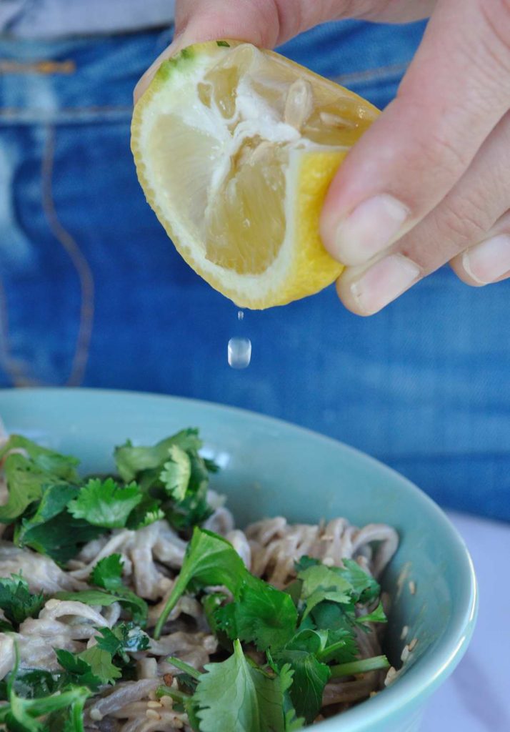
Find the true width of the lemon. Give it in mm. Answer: 56
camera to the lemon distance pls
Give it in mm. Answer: 271
